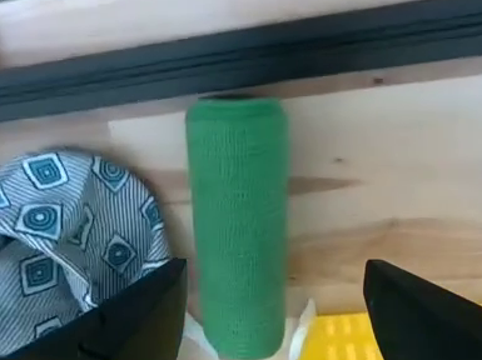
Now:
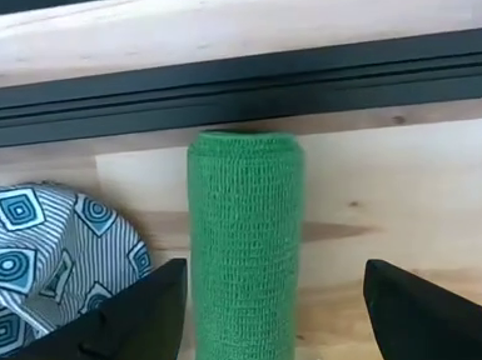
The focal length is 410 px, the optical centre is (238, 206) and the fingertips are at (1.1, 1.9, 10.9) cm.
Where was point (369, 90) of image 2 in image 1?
[353, 55]
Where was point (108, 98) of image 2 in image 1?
[116, 72]
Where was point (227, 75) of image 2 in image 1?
[218, 48]
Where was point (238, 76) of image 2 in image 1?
[230, 49]
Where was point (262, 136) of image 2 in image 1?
[249, 102]
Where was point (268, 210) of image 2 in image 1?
[255, 168]
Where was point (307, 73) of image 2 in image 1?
[295, 42]
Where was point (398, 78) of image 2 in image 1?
[382, 43]
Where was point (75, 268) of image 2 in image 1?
[96, 220]
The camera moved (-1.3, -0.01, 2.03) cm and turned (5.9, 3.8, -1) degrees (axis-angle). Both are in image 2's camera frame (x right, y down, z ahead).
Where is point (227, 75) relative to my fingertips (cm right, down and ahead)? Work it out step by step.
Same point in image 1: (218, 48)
Lens distortion: small
Without the rotation = (218, 48) rotated by (-5.9, -3.8, 1) degrees = (194, 94)
Disparity in x = 194 − 227 = -33 px
Pixels from centre = 194 − 238 = -44 px
Depth = (focal length × move right − pixels from centre × move ahead) / disparity = (410 × (-1.3) − (-44) × 2.03) / (-33) = (-533 − (-89.32)) / (-33) = -443.68 / (-33) = 13.4 cm
Right of the camera = (x − centre x) × depth / focal length = (227 − 238) × 13.4 / 410 = -0.4 cm
Down from the camera = (y − centre y) × depth / focal length = (75 − 206) × 13.4 / 410 = -4.3 cm
Offset = (right, down, depth) − fingertips = (-0.4, -4.3, 13.4) − (1.1, 1.9, 10.9) = (-1.5, -6.2, 2.5) cm
Between the fingers? no
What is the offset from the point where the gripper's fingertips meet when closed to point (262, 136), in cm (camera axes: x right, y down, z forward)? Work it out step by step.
Same point in image 1: (249, 102)
Lens distortion: small
Without the rotation = (249, 102) rotated by (-5.9, -3.8, 1) degrees = (223, 146)
Disparity in x = 223 − 262 = -39 px
Pixels from centre = 223 − 238 = -15 px
Depth = (focal length × move right − pixels from centre × move ahead) / disparity = (410 × (-1.3) − (-15) × 2.03) / (-39) = (-533 − (-30.45)) / (-39) = -502.55 / (-39) = 12.9 cm
Right of the camera = (x − centre x) × depth / focal length = (262 − 238) × 12.9 / 410 = 0.8 cm
Down from the camera = (y − centre y) × depth / focal length = (136 − 206) × 12.9 / 410 = -2.2 cm
Offset = (right, down, depth) − fingertips = (0.8, -2.2, 12.9) − (1.1, 1.9, 10.9) = (-0.3, -4.1, 2.0) cm
Between the fingers? no
